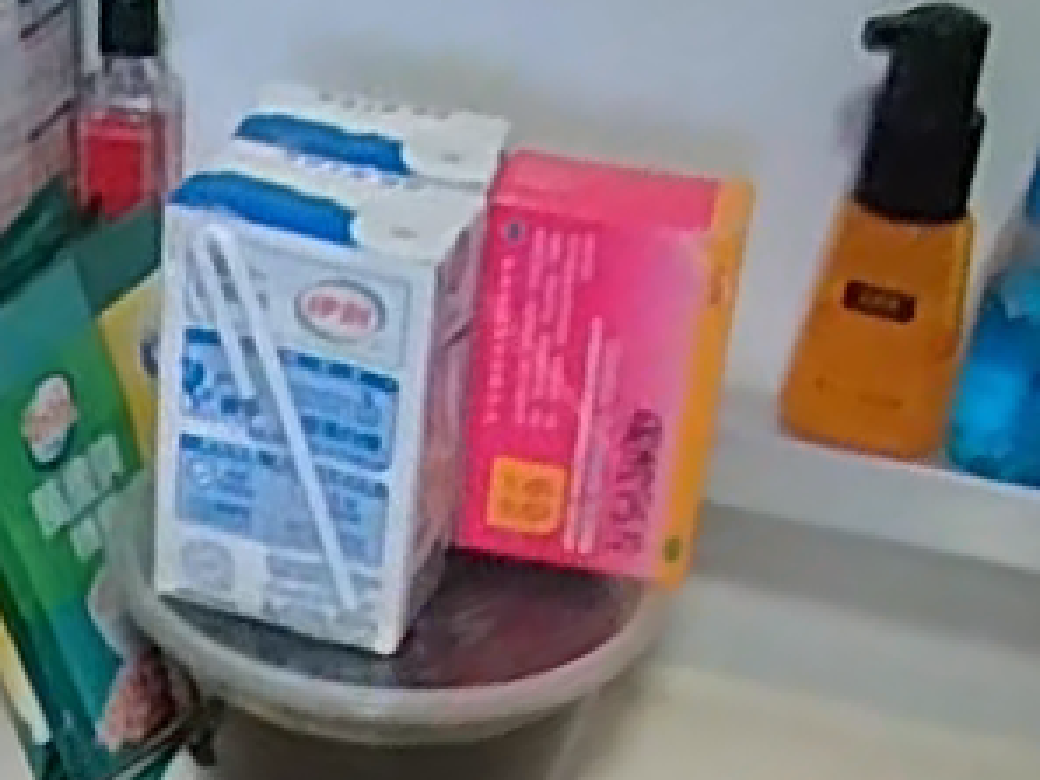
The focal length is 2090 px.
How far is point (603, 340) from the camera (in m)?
0.50
